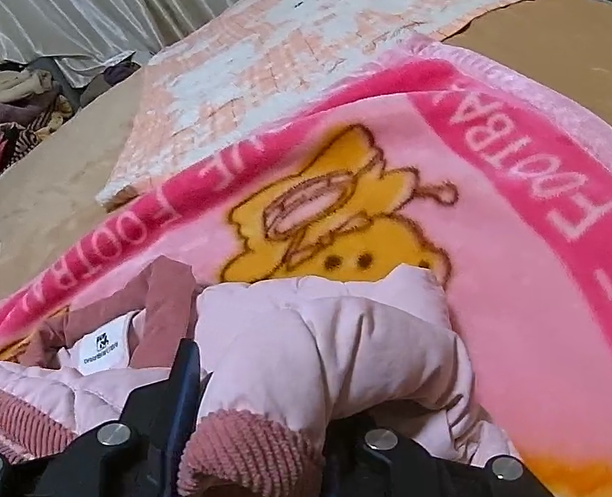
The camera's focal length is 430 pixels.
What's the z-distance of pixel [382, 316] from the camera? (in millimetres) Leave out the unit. 99
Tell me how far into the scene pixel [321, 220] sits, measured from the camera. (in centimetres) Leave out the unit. 35.8
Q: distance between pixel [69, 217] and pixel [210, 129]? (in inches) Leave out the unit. 13.2
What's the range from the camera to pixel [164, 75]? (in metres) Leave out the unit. 1.037
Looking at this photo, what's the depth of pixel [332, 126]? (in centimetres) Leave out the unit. 39.5
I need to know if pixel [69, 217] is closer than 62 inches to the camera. Yes
